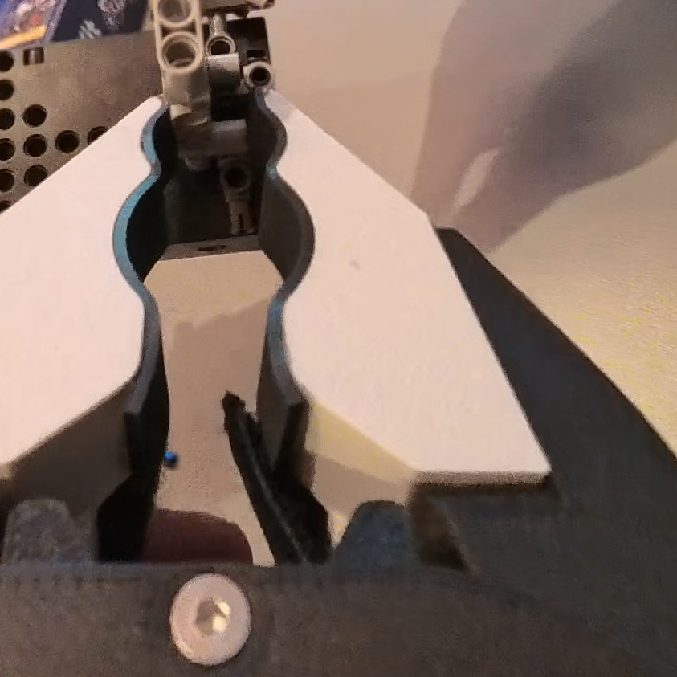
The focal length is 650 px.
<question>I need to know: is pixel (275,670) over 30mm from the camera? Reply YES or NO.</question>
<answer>YES</answer>
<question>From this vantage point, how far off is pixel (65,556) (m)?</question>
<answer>0.059</answer>
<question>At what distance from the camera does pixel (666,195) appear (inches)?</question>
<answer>8.0</answer>
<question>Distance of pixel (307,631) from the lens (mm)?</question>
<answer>56</answer>
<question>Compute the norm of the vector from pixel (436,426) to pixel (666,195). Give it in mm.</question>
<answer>161</answer>
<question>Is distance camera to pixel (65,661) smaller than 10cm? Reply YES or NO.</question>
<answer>YES</answer>
